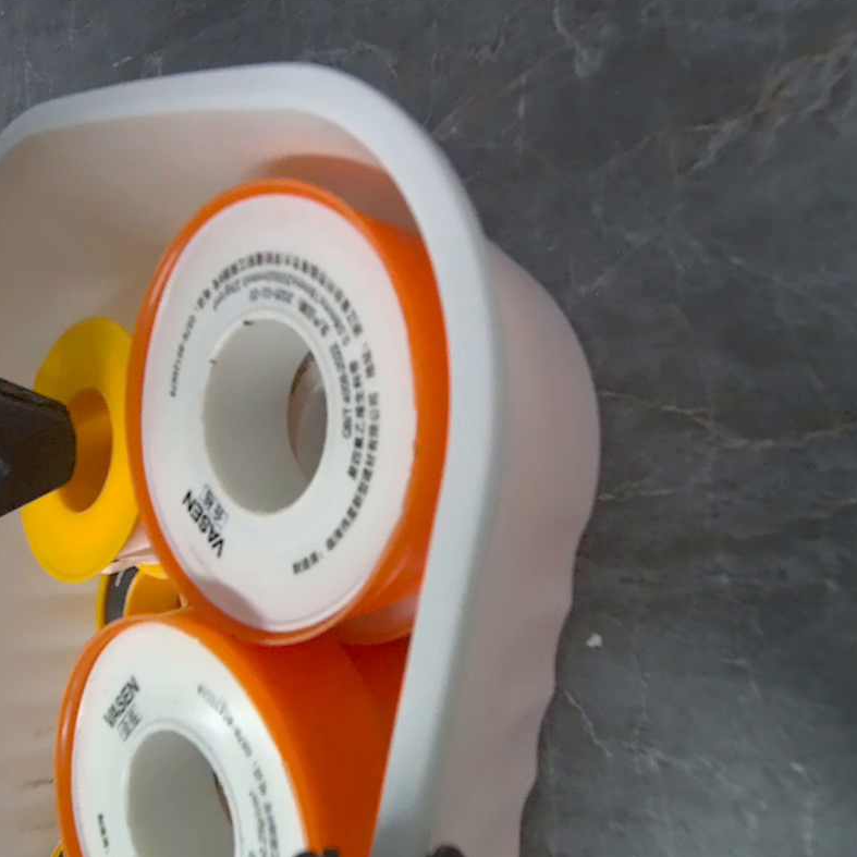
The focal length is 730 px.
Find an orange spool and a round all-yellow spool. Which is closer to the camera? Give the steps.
Orange spool: at (219, 741), depth: about 12.6 cm
Round all-yellow spool: at (74, 523), depth: about 17.0 cm
Comparison: 12.6 < 17.0
Answer: orange spool
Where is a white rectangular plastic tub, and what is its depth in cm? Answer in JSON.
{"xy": [110, 164], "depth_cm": 15.2}
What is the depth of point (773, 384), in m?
0.12
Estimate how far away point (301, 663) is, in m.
0.12
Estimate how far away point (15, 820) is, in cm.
21.9
